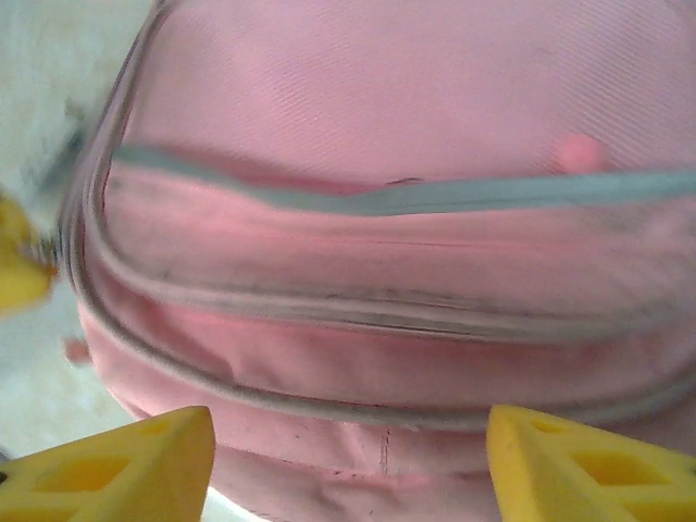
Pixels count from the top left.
<question>the depth at pixel [178, 401] (mm)? Answer in JSON.</question>
<answer>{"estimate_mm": 156}</answer>
<question>which one is more distant pixel [597, 225] or pixel [539, 431]
Answer in JSON.</question>
<answer>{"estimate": "pixel [597, 225]"}</answer>
<question>Please tell me the depth of pixel [473, 244] as seen from the camera. Measure in mm. Answer in JSON.</question>
<answer>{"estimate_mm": 151}</answer>
<question>Estimate the camera's range to pixel [547, 184]. Measure in mm. Answer in JSON.</question>
<answer>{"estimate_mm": 148}</answer>
<question>Which is nearer to the camera, would you say: pixel [1, 360] or pixel [347, 505]? Answer in JSON.</question>
<answer>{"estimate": "pixel [347, 505]"}</answer>
